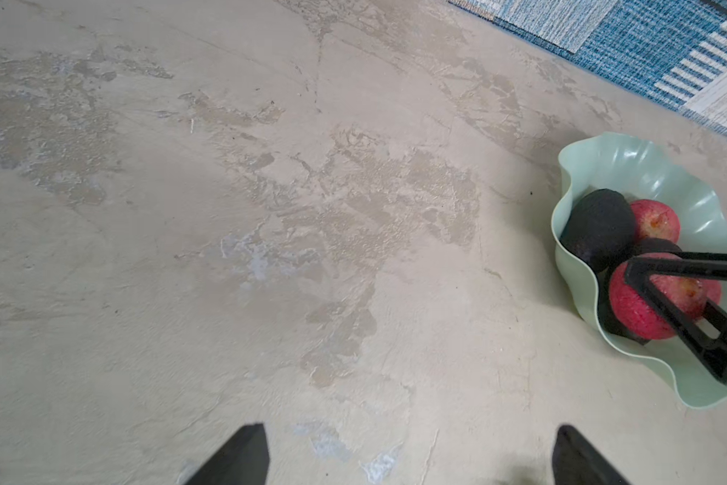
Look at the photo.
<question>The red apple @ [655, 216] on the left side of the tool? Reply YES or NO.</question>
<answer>NO.</answer>
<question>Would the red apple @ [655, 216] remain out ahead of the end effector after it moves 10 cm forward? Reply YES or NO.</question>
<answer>YES.</answer>
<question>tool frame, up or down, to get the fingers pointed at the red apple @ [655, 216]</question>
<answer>down</answer>
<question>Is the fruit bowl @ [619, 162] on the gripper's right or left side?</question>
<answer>right</answer>
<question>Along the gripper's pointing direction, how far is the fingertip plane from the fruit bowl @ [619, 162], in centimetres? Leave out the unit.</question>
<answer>28.8</answer>
